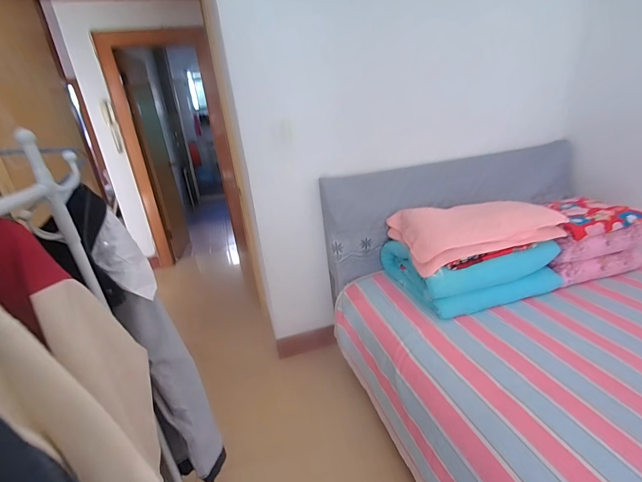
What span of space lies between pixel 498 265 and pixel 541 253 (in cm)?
21.5

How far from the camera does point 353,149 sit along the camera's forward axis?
5.708 feet

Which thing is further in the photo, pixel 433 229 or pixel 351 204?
pixel 351 204

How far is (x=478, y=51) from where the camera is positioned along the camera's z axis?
159.3 cm

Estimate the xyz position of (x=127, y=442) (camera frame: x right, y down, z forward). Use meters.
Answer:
(-0.332, 0.345, 0.572)

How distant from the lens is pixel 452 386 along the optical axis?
1.103 meters

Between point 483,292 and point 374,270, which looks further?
point 374,270

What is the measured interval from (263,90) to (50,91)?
34.60 inches

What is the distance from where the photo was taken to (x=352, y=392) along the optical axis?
1639mm

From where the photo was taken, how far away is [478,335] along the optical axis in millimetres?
1334

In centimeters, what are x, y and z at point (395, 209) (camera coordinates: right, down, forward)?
(41.3, -17.4, 185.0)

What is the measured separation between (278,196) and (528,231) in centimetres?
121.9

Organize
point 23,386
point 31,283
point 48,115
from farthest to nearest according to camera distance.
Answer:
point 48,115 → point 31,283 → point 23,386

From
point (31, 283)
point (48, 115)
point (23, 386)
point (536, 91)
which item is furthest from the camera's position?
point (536, 91)

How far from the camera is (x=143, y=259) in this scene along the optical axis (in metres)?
0.789

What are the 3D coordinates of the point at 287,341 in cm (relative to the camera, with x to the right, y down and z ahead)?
(-19.9, 59.3, 196.8)

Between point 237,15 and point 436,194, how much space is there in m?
1.329

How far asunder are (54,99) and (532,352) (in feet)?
7.085

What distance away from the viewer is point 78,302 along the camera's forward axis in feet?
1.804

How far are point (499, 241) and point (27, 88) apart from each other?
1.958m

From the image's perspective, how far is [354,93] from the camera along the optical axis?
1628mm

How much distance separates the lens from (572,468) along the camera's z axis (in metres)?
0.829

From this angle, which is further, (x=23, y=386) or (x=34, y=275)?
(x=34, y=275)
